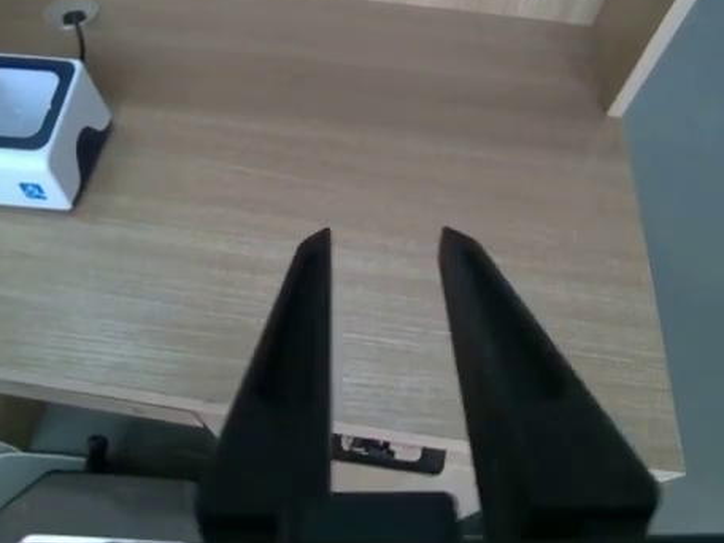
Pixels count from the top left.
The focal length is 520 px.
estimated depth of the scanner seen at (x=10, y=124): 0.392 metres
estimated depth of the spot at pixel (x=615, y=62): 0.511 metres
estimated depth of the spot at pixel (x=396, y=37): 0.566 metres
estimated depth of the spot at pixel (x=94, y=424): 1.034 metres
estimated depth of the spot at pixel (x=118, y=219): 0.424 metres
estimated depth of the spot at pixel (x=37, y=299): 0.384 metres
